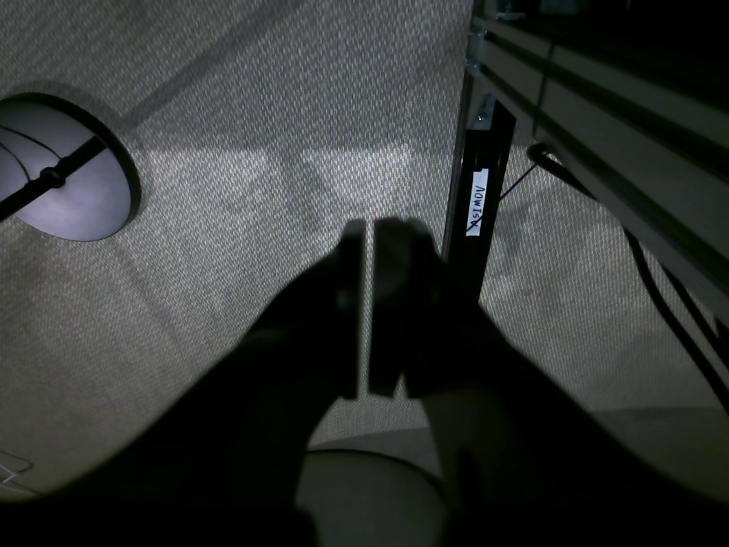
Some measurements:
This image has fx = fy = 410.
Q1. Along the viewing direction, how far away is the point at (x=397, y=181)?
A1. 330 mm

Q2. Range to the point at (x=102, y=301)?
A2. 403 mm

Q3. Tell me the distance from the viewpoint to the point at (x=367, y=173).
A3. 328 mm

